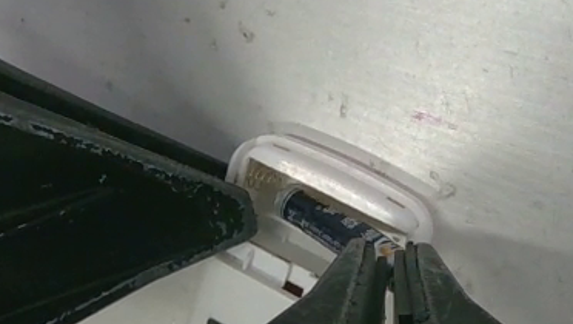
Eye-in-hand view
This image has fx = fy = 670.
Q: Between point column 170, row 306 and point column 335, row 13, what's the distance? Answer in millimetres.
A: Looks like 108 millimetres.
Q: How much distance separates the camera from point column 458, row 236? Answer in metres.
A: It's about 0.162 metres away.
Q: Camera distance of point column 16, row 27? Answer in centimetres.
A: Point column 16, row 27 sits about 22.3 centimetres away.
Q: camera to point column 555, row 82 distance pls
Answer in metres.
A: It's 0.142 metres away.
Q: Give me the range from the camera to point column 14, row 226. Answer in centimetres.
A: I'd estimate 15.2 centimetres.
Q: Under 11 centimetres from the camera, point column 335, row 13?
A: No.
